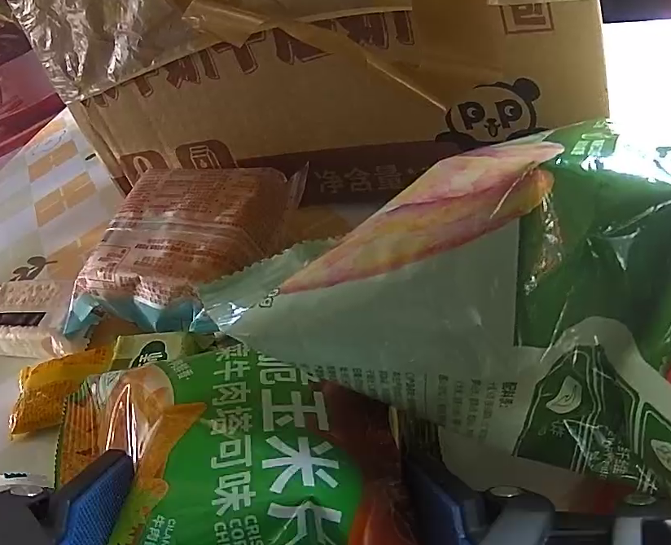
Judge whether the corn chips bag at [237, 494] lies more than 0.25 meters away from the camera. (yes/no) No
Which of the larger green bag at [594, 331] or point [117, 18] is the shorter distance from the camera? The larger green bag at [594, 331]
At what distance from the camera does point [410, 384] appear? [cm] 11.7 centimeters
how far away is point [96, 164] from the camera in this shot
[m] 0.487 meters
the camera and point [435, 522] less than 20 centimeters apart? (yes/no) Yes
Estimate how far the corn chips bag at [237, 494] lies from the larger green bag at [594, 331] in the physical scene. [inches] 2.8 inches
